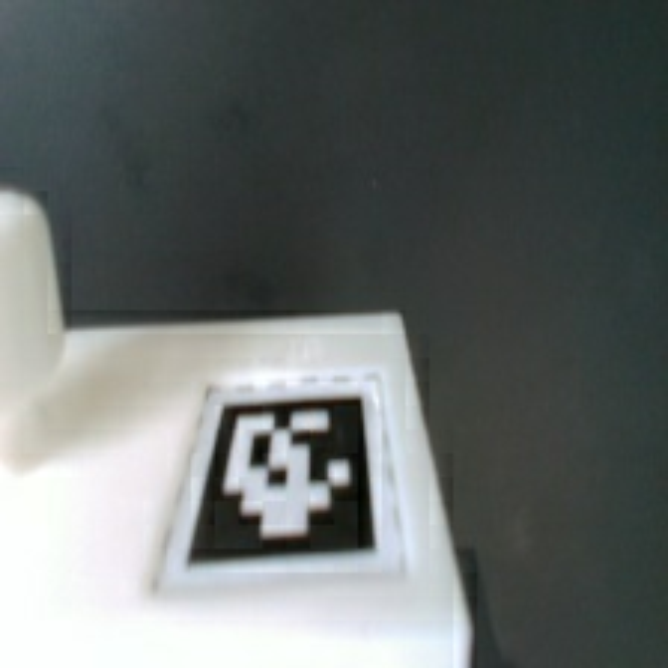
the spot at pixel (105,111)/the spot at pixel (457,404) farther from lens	The spot at pixel (457,404).
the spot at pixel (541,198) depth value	5.7 inches.
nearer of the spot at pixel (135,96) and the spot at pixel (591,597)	The spot at pixel (135,96).
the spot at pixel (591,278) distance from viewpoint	5.9 inches.
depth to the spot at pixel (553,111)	5.5 inches.
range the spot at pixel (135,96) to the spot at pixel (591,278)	5.6 inches.
